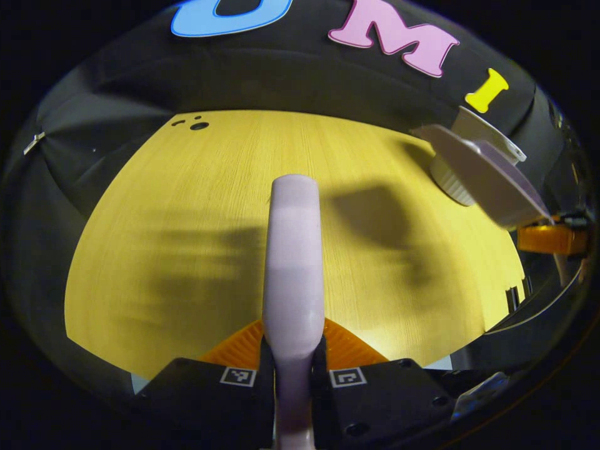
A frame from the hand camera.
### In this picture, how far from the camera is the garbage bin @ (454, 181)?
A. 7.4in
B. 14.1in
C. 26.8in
B

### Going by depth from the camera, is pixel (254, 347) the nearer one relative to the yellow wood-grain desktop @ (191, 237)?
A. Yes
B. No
A

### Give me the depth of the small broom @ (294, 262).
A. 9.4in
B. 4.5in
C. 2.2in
B

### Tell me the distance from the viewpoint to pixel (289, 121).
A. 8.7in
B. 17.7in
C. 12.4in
B

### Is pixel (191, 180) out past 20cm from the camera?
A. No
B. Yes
B

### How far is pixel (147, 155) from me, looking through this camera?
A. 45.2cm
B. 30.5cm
B

